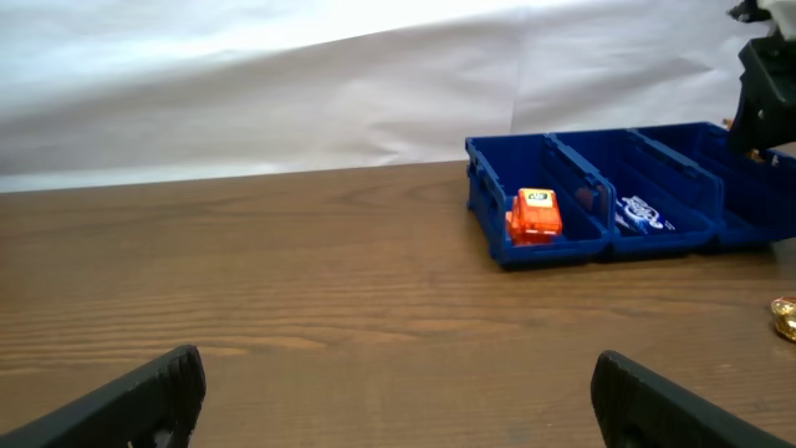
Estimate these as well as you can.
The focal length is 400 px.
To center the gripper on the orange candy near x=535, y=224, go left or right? To reach the orange candy near x=535, y=224, the hand has to go right.
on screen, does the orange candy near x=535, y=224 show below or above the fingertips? The orange candy near x=535, y=224 appears above the fingertips in the picture.
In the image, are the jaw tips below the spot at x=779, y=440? No.
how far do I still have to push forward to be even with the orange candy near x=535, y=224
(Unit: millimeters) Looking down the gripper's axis, the fingertips are behind the orange candy near x=535, y=224 by 286 millimeters.
